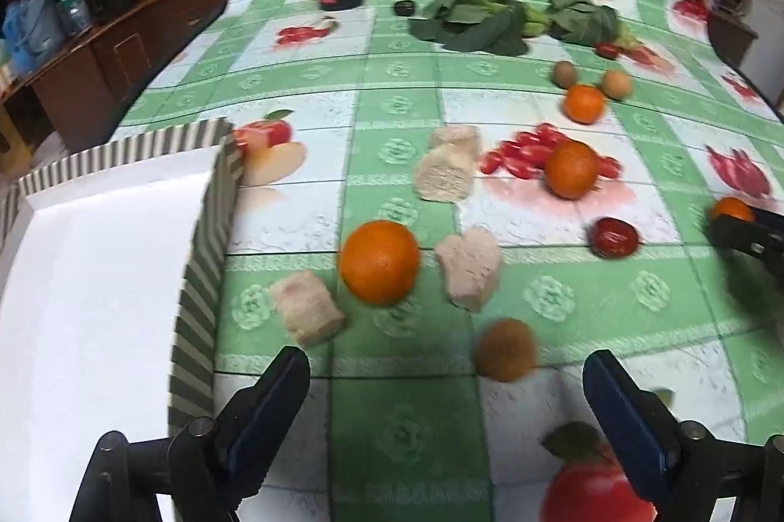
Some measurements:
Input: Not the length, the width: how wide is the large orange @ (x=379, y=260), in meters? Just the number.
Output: 0.031
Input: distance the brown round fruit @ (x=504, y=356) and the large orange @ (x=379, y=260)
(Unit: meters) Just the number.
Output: 0.062
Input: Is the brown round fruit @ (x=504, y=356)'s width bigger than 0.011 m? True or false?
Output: true
